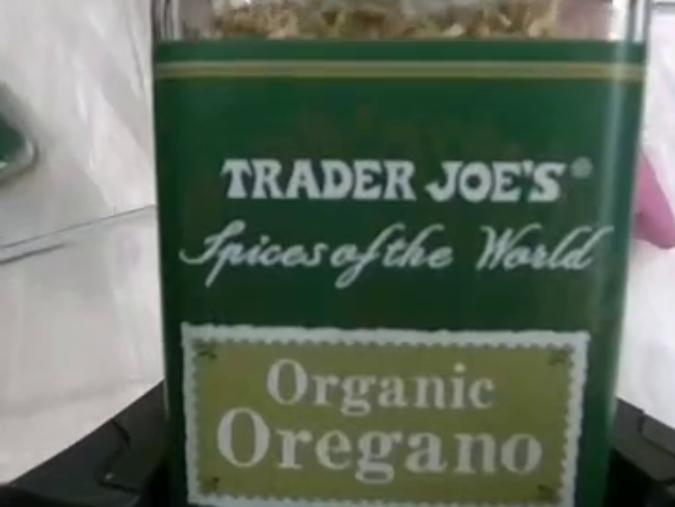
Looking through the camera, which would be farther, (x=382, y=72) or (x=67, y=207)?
(x=67, y=207)

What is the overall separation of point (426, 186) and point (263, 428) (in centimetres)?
2.8

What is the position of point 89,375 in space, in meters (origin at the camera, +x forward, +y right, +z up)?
(0.189, -0.078, -0.039)

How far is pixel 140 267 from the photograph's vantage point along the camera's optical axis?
7.91 inches

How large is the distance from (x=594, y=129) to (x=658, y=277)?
15.3 cm

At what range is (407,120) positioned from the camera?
5.6cm

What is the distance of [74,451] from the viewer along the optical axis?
6.5cm

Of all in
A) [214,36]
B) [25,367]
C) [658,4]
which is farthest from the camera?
[658,4]

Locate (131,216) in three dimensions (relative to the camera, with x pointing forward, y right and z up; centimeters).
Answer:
(20.7, -7.1, 1.3)

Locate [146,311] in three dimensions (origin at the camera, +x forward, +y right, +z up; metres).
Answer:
(0.196, -0.062, -0.019)

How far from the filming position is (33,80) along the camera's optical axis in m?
0.230

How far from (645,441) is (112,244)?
0.176 m

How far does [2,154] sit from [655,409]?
0.217 metres

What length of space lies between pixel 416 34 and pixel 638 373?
6.24 inches

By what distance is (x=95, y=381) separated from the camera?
0.189 metres

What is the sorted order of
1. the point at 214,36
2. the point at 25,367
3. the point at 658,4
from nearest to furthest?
the point at 214,36 → the point at 25,367 → the point at 658,4

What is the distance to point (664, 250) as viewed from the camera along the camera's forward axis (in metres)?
0.192

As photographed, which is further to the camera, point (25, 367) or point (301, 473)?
point (25, 367)

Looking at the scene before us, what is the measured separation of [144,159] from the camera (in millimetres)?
215

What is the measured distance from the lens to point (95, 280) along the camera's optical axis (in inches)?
7.89

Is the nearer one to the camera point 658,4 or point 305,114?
point 305,114

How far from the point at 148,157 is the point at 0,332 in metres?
0.076

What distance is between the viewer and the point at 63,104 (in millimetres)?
225
